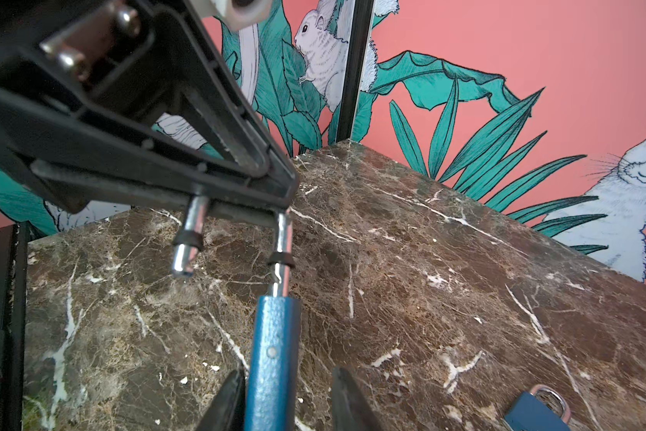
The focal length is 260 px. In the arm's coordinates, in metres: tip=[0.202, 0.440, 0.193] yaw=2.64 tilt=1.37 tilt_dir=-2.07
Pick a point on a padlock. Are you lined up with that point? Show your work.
Padlock: pixel (537, 425)
Where the gripper would land if lowered vertically: (283, 382)
Gap right in the image ≈ 0.231 m
Gap up in the image ≈ 0.040 m (as if seen from straight overhead; perspective puts the point's pixel below the landing spot)
Image right, in the arm's axes = (cos(yaw), sin(yaw)) = (cos(2.64), sin(2.64)) = (-0.877, 0.481)
Image up, in the arm's axes = (-sin(yaw), cos(yaw)) = (-0.481, -0.877)
Move = gap right × image right + gap up × image up = 0.231 × (-0.877, 0.481) + 0.040 × (-0.481, -0.877) = (-0.222, 0.076) m
Goal = tip + move = (0.202, 0.440) + (-0.222, 0.076) = (-0.020, 0.516) m
Length of the move = √((-0.222)² + 0.076²) = 0.235 m
Lined up (within 0.02 m)? 0.235 ≥ 0.02, so no
